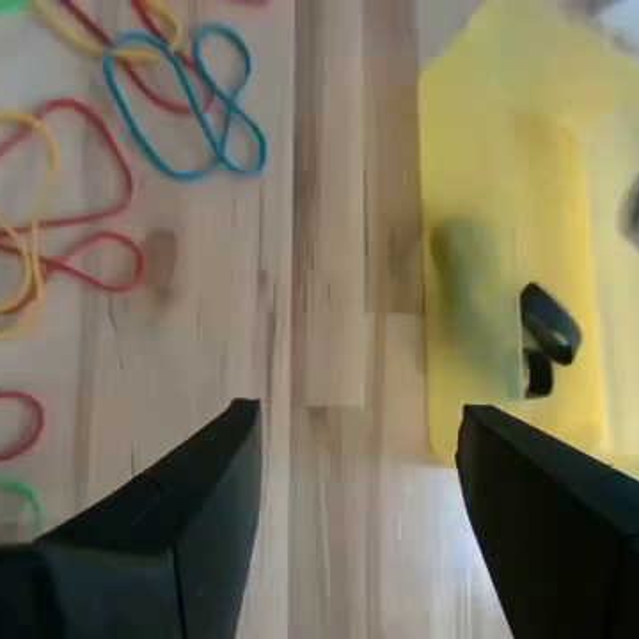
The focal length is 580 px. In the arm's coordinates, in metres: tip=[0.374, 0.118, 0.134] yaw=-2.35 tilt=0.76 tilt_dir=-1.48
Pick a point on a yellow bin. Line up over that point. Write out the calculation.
Yellow bin: pixel (552, 116)
Where the gripper would land: (152, 424)
Error right in the picture ≈ 0.272 m
Error up in the picture ≈ 0.218 m
Picture right, in the arm's axes = (cos(yaw), sin(yaw)) = (cos(-2.35), sin(-2.35)) = (-0.703, -0.711)
Picture up, in the arm's axes = (-sin(yaw), cos(yaw)) = (0.711, -0.703)
Move = error right × picture right + error up × picture up = 0.272 × (-0.703, -0.711) + 0.218 × (0.711, -0.703) = (-0.036, -0.347) m
Goal = tip + move = (0.374, 0.118) + (-0.036, -0.347) = (0.338, -0.229) m
Distance to move = √((-0.036)² + (-0.347)²) = 0.349 m
Lined up before the move (within 0.02 m)? 0.349 ≥ 0.02, so no
